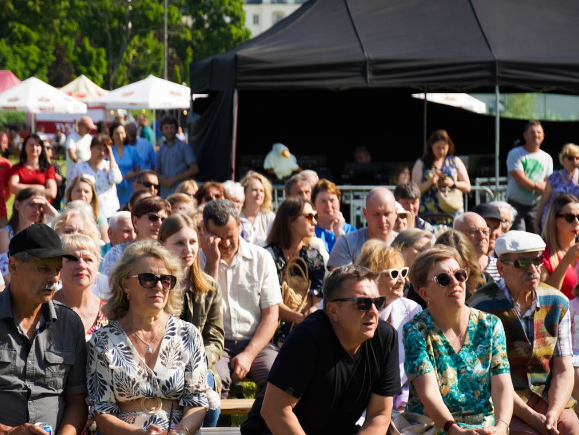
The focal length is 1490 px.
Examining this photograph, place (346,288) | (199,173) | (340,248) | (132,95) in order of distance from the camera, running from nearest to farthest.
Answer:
(346,288), (340,248), (199,173), (132,95)

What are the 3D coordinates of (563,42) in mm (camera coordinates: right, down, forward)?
(3497, -2238, 19065)

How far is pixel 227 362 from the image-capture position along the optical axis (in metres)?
9.57

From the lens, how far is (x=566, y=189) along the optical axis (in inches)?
674

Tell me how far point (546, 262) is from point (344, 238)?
4.98ft

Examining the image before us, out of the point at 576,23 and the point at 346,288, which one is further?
the point at 576,23

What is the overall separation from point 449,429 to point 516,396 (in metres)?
0.97

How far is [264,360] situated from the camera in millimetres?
9807

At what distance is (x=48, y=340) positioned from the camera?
6.67 m

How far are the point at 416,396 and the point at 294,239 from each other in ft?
12.6

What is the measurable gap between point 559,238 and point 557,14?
946 cm

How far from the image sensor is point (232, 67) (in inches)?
702

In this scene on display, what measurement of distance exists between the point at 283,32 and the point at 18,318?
12.6 m

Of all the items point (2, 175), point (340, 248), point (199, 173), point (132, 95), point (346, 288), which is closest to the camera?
point (346, 288)

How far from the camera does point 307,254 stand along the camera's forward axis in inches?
436

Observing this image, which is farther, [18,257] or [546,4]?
[546,4]

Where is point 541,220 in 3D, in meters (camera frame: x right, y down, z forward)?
(2.62, 0.03, 15.52)

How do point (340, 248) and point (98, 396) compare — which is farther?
point (340, 248)

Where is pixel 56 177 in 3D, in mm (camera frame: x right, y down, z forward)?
(-2887, -499, 18477)

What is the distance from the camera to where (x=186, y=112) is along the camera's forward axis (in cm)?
5208

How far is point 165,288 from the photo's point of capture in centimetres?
701

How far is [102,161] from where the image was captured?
57.4ft

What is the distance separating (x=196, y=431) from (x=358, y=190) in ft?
43.4
